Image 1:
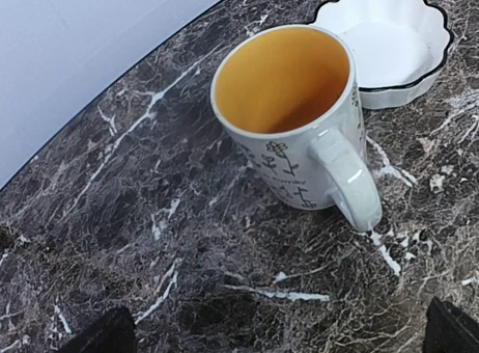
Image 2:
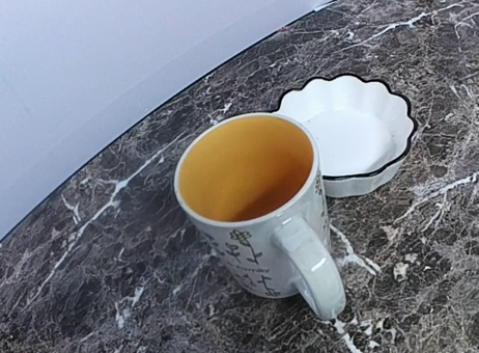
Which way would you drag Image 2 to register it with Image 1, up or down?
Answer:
up
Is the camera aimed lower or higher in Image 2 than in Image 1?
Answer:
higher
